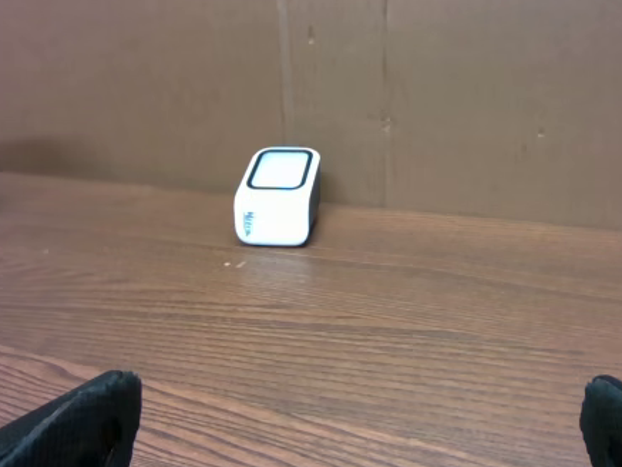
Camera distance of the brown cardboard wall seen at (510, 88)?
[a] 4.7 inches
[b] 20.1 inches
[c] 9.8 inches
[d] 41.5 inches
Answer: [b]
Tell me whether point (614, 454) is closer to the camera than point (262, 447).
[a] No
[b] Yes
Answer: [b]
Which lies at a shorter distance from the camera: point (494, 262) or point (379, 167)?
[a] point (379, 167)
[b] point (494, 262)
Answer: [b]
Tell me the distance from the viewpoint to point (427, 348).
[a] 8.5 inches
[b] 14.7 inches
Answer: [b]
Which sits closer to the camera, point (366, 463) or point (504, 325), in this frame?
[a] point (504, 325)
[b] point (366, 463)
Answer: [b]
What's the straight distance from point (262, 447) over to point (427, 348)?
[a] 5.9 inches
[b] 3.8 inches
Answer: [a]
